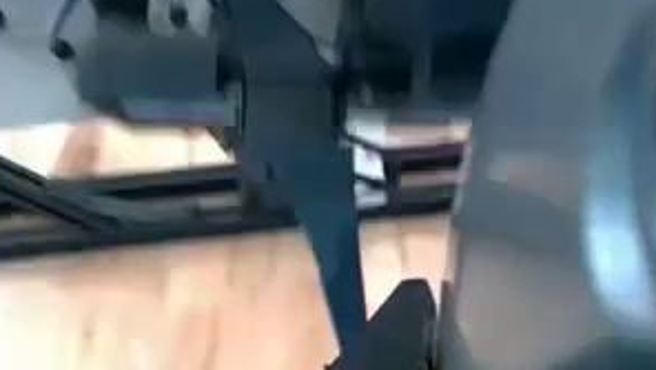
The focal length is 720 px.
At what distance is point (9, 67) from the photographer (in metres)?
2.405

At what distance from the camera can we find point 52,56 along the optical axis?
96.04 inches

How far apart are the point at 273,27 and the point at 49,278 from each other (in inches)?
18.09

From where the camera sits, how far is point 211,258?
57.5cm

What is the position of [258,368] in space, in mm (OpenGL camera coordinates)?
(-44, -123, -489)

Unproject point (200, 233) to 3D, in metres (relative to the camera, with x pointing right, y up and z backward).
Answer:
(-0.098, -0.039, -0.590)

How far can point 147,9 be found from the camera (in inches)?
91.49

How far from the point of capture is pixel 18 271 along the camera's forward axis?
1.952ft

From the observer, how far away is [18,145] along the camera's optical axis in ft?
2.392

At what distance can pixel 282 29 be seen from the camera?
0.602 feet

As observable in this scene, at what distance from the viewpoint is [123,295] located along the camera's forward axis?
0.560m

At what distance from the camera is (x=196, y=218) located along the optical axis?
0.588m

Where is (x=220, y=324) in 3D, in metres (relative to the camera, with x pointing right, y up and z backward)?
(-0.073, -0.099, -0.523)
